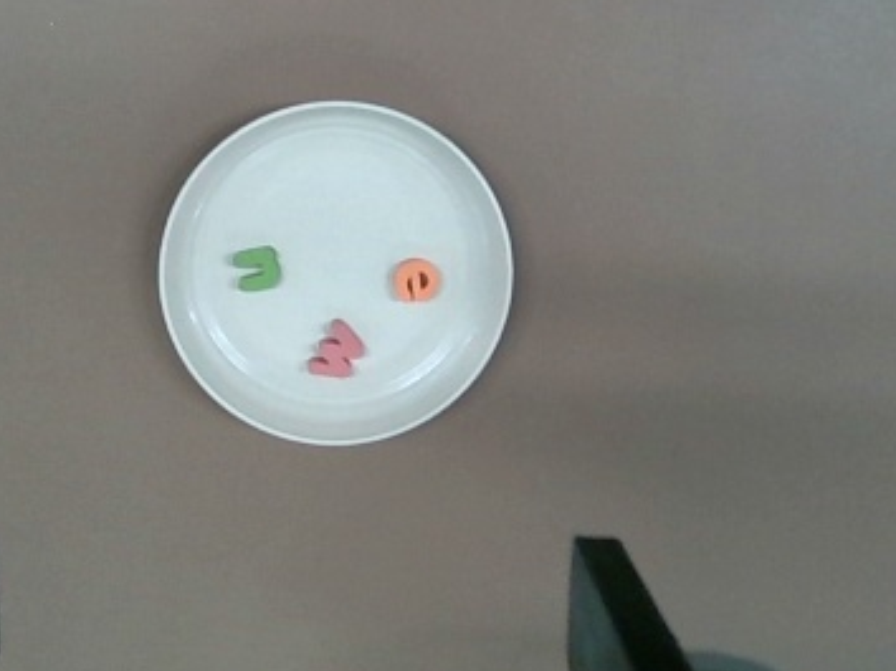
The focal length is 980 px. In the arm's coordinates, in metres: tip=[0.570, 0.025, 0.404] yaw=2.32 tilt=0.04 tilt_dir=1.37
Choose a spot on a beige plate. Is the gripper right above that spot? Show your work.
Beige plate: pixel (335, 160)
Going straight down, the gripper lands at: (314, 203)
Error right in the image: about 0.012 m
Error up in the image: about 0.024 m
Image right, in the arm's axes = (cos(yaw), sin(yaw)) = (cos(2.32), sin(2.32)) = (-0.681, 0.732)
Image up, in the arm's axes = (-sin(yaw), cos(yaw)) = (-0.732, -0.681)
Move = error right * image right + error up * image up = 0.012 * (-0.681, 0.732) + 0.024 * (-0.732, -0.681) = (-0.026, -0.008) m
New position = tip + move = (0.570, 0.025) + (-0.026, -0.008) = (0.544, 0.017) m
Distance to move = sqrt((-0.026)^2 + (-0.008)^2) = 0.027 m
Lined up (within 0.02 m)? 0.027 >= 0.02, so no
